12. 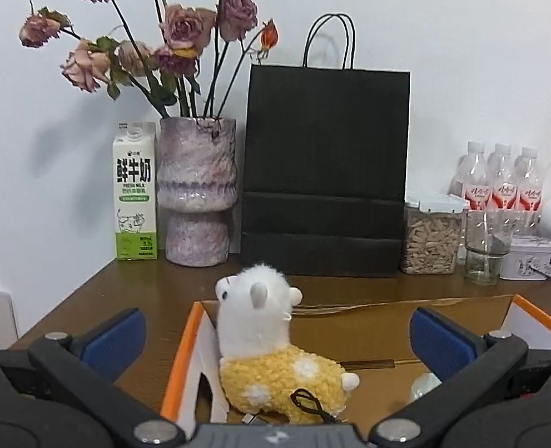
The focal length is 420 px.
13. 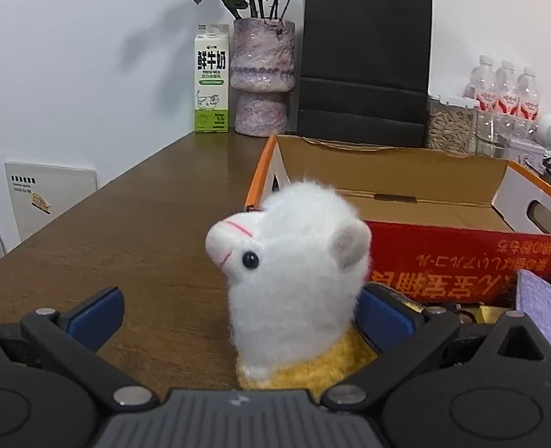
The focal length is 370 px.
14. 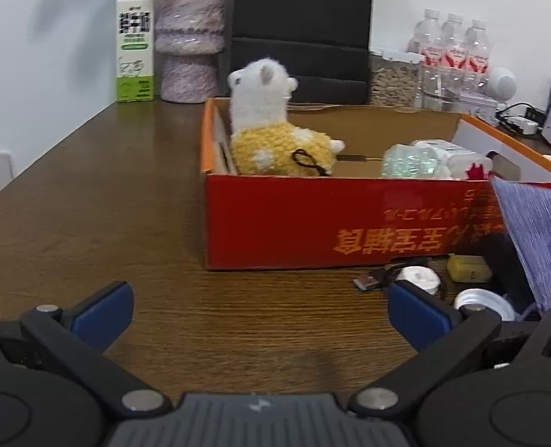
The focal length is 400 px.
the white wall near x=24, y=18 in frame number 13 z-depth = 31 in
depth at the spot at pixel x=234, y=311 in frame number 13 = 6 in
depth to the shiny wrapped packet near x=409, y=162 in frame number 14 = 14 in
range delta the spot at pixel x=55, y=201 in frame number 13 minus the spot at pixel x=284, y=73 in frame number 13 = 14 in
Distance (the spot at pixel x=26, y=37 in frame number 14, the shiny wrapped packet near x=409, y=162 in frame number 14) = 34 in
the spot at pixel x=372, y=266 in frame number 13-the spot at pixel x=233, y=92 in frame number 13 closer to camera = The spot at pixel x=372, y=266 in frame number 13
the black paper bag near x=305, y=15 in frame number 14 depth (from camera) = 25 in
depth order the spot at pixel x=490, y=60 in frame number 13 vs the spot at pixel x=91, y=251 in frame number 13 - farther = The spot at pixel x=490, y=60 in frame number 13
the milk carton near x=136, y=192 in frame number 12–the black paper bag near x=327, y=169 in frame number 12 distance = 12 in
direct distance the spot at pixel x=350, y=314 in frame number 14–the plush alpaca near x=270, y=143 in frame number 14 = 8 in
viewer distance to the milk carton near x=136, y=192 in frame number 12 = 26 in
